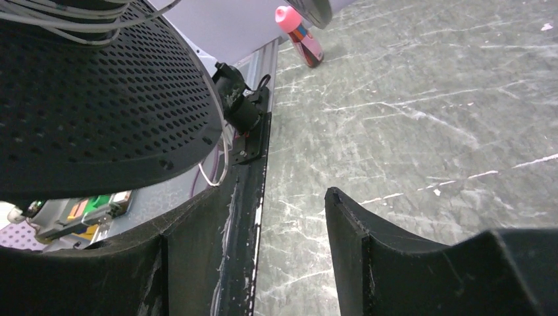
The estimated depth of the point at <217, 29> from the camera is 29.8 inches.
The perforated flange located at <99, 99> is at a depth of 3.3 inches.
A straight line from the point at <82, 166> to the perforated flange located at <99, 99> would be 1.0 inches long.
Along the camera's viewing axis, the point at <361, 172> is 15.7 inches out.
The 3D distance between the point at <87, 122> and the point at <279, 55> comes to 27.1 inches.
